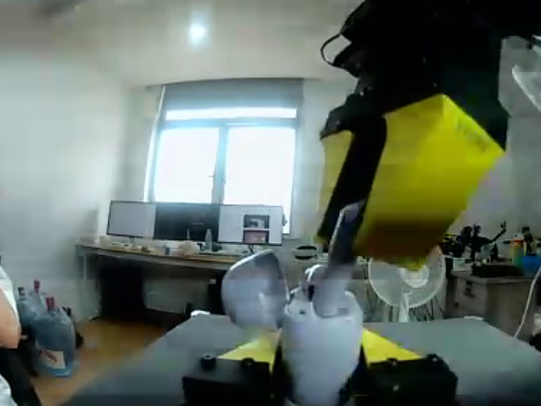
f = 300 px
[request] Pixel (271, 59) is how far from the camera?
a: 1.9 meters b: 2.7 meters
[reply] b
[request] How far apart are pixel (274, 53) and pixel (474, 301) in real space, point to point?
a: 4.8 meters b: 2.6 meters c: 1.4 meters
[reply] b
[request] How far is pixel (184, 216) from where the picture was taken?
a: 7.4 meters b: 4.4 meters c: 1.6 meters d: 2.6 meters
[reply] d
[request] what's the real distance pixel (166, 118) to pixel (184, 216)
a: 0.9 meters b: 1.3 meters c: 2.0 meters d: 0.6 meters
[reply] b
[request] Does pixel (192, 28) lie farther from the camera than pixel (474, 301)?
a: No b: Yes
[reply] b
